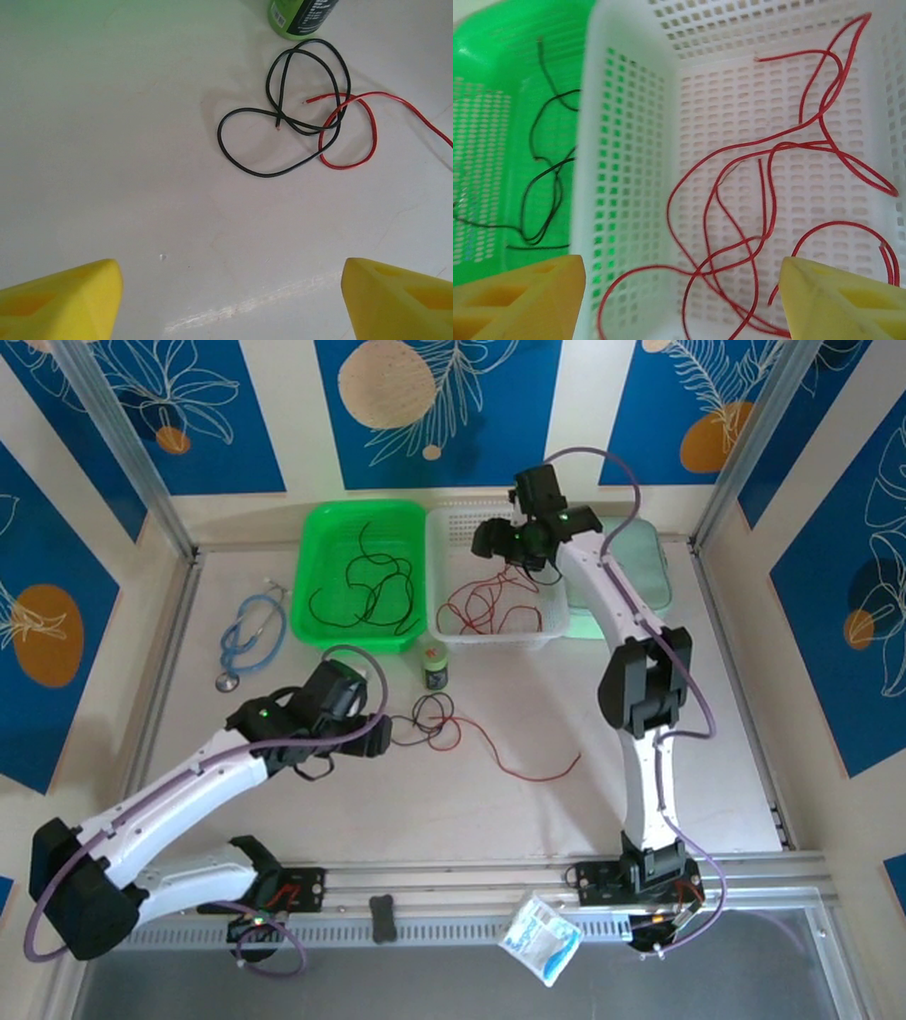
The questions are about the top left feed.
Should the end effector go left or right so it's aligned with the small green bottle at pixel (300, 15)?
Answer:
right
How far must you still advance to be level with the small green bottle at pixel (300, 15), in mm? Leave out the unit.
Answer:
175
